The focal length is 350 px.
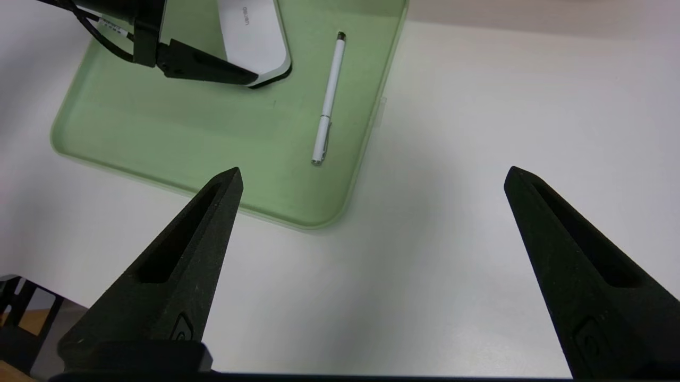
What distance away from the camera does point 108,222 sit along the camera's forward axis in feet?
1.22

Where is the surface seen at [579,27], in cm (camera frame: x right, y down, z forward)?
(20.4, -14.4, 29.4)

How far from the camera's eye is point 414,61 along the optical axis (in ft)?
1.06

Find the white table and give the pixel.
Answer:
(477, 132)

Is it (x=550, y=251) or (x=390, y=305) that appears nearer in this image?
(x=550, y=251)

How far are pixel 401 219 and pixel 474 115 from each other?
11.1 cm

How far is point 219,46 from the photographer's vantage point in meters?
0.39

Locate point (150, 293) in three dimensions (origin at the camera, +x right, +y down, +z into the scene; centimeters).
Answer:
(-4.0, 2.1, 7.1)

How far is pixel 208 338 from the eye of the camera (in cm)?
31.3

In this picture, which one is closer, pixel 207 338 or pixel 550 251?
pixel 550 251

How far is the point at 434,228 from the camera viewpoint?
0.937 feet

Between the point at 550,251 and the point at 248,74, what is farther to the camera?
the point at 248,74

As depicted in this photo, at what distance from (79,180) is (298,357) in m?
0.33

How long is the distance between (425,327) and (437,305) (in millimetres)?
19

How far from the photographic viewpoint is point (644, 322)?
2.39 inches

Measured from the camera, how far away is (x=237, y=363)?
301 mm

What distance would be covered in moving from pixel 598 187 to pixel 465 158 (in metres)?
0.10

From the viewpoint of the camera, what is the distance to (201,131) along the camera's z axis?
0.36 meters
